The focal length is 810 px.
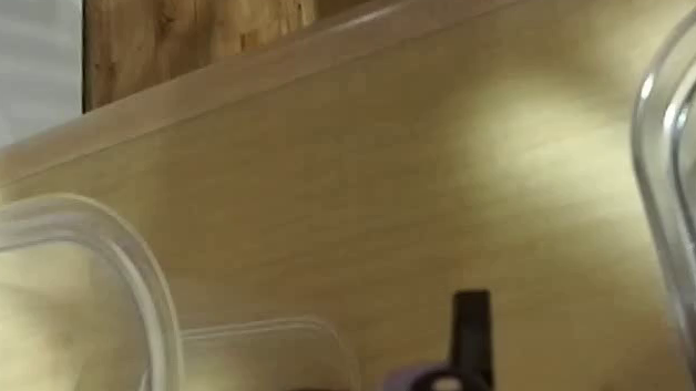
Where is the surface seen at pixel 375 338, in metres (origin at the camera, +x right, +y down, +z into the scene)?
(0.008, 0.042, 0.241)

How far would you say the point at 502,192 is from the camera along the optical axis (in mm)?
223

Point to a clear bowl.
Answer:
(152, 326)

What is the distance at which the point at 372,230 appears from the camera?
0.249 metres

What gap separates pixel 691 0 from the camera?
199mm

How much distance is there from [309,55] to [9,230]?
4.16 inches

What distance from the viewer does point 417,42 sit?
0.251m

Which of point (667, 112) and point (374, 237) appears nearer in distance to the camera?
point (667, 112)

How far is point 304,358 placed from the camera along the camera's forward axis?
25.6 centimetres

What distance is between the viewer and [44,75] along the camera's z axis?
166.8 centimetres

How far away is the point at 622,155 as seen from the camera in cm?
20.3

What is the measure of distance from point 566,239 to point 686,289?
3.5 centimetres

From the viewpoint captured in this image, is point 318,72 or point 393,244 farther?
point 318,72

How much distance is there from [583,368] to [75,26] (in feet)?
5.572

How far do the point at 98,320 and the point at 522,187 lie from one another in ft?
0.592

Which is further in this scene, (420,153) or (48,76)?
(48,76)

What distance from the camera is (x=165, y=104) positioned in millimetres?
320

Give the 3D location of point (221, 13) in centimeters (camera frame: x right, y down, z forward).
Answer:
(-21.5, -31.8, 153.2)
